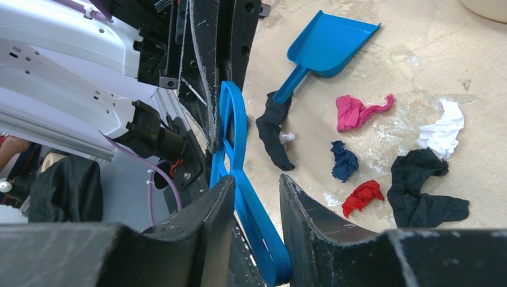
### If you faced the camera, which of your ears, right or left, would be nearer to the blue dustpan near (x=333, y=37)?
Left.

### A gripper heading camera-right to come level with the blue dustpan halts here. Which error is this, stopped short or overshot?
Stopped short.

